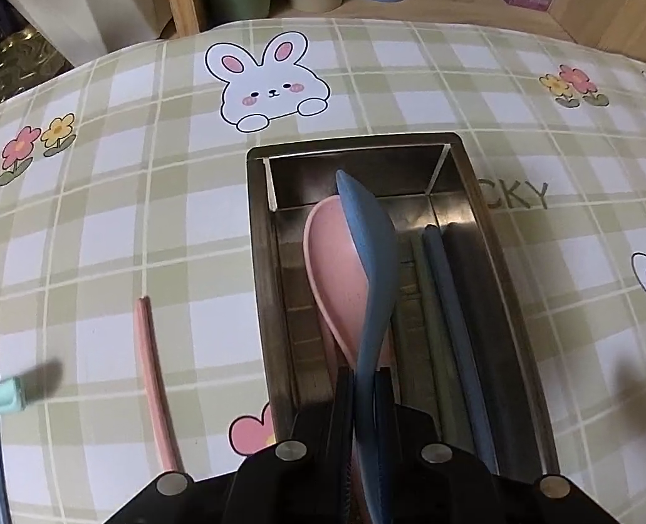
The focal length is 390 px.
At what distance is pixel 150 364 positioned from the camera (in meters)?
0.161

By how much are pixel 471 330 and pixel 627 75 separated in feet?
1.219

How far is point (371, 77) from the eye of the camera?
0.241 m

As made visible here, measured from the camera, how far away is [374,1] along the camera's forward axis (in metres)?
0.330

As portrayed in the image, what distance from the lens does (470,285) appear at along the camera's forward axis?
0.533ft

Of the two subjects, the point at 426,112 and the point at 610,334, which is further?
the point at 426,112

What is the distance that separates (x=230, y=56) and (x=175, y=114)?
0.061 metres

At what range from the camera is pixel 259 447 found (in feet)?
0.486

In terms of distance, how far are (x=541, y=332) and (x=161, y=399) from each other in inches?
7.27

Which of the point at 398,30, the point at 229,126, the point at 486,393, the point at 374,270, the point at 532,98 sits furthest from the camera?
the point at 398,30

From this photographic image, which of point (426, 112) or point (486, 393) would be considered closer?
point (486, 393)

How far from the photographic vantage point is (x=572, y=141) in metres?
0.227

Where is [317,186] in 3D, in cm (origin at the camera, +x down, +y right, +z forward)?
(-3.5, -0.3, 18.0)

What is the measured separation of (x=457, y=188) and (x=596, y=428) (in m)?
0.143

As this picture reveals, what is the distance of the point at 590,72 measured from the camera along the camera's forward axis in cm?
27.4

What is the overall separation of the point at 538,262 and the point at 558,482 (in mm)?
151

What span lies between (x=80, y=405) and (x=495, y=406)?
193 mm

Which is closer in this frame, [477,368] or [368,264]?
[368,264]

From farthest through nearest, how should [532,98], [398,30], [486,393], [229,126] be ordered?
1. [398,30]
2. [532,98]
3. [229,126]
4. [486,393]

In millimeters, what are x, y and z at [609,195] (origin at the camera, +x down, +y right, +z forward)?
(-48, 194, 209)

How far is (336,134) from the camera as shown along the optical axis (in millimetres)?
217

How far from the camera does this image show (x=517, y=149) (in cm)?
21.9

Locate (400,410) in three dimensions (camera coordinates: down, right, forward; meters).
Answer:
(0.039, 0.020, 0.094)
